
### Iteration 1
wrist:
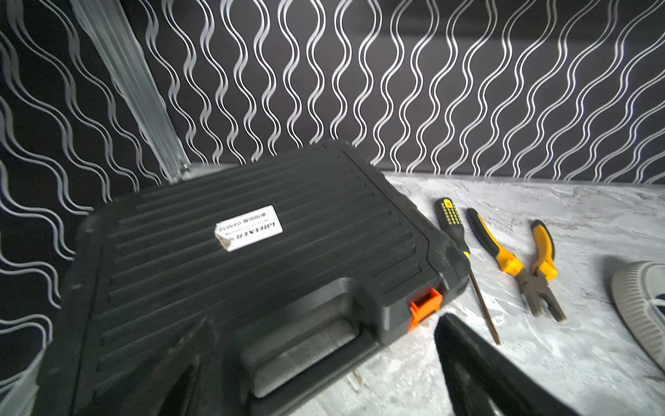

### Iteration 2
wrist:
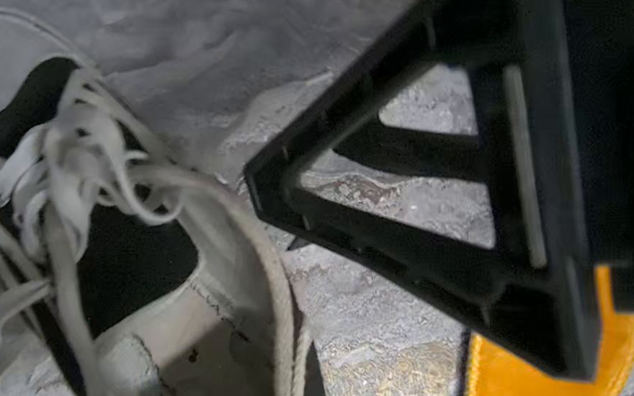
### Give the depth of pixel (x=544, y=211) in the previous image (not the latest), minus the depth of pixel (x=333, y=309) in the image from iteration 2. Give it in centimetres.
15.1 cm.

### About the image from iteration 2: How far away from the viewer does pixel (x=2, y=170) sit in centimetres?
Approximately 17.9 cm.

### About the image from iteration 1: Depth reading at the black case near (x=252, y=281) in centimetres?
Approximately 21.1 cm.

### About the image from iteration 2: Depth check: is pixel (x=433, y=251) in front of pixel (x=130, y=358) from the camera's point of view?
Yes.

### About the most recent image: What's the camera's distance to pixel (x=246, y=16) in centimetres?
Approximately 26.0 cm.

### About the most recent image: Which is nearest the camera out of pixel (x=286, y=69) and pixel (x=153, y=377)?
Pixel (x=153, y=377).

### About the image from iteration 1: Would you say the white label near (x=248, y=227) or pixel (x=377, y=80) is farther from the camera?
Pixel (x=377, y=80).

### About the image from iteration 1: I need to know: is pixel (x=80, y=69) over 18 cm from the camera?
Yes.

